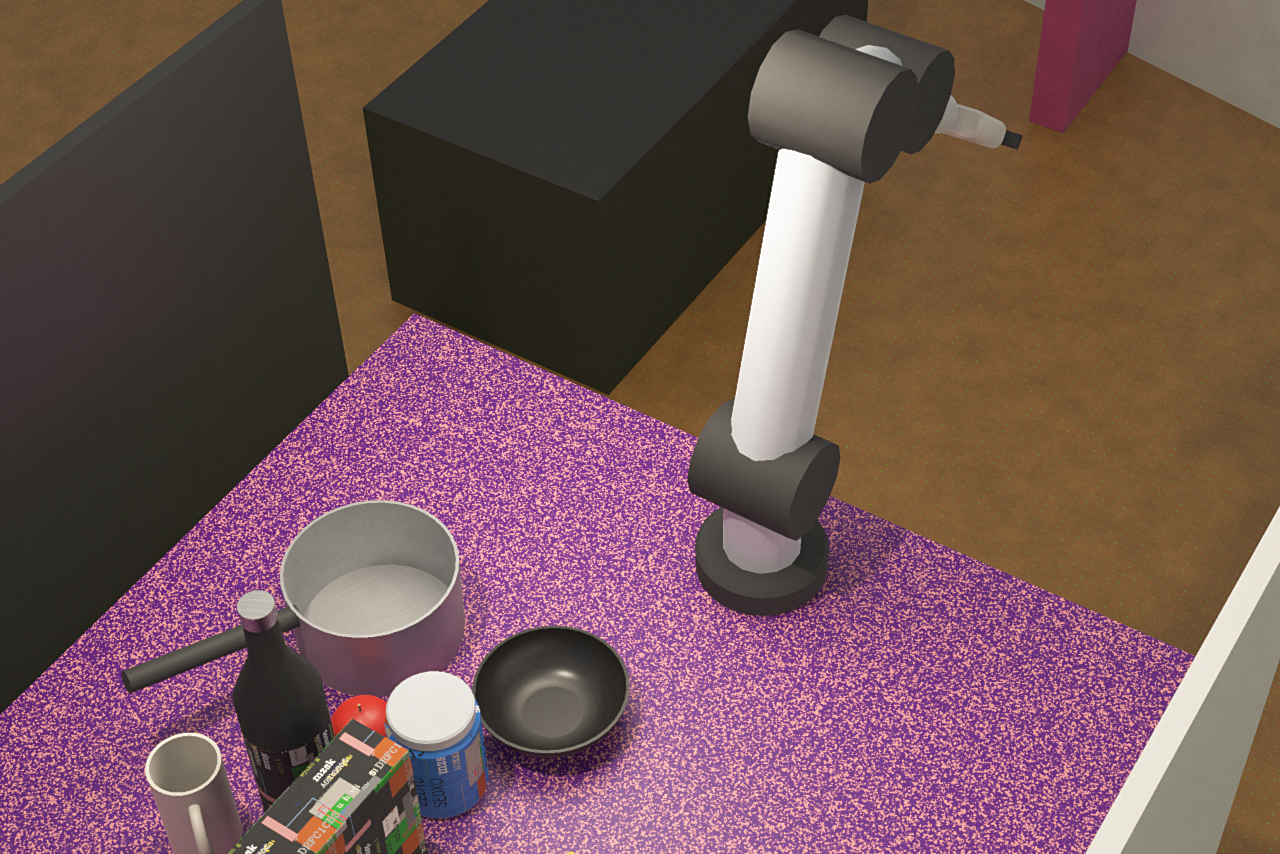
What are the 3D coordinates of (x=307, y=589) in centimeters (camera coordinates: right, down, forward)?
(-32.8, 16.0, 201.1)

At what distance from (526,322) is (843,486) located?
0.595 meters

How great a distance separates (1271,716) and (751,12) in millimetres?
1408

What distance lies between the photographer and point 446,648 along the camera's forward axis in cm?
195.3

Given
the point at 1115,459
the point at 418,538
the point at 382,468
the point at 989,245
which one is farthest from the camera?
the point at 989,245

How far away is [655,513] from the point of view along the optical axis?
210.0 centimetres

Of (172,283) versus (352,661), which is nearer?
(352,661)

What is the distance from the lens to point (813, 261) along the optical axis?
5.836 feet

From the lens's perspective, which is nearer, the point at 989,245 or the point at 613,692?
the point at 613,692

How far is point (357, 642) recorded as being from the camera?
188.2 centimetres

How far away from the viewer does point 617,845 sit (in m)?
1.826

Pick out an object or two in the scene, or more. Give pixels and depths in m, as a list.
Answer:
- jar (440, 741): 1.767 m
- pot (355, 594): 2.030 m

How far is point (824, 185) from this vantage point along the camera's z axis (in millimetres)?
1739

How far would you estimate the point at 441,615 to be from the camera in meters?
1.913

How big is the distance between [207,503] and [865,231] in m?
1.650

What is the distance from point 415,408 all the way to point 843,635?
54.6 centimetres

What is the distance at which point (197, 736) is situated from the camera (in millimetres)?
1782

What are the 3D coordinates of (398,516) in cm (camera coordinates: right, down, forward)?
(-23.7, 8.8, 200.3)
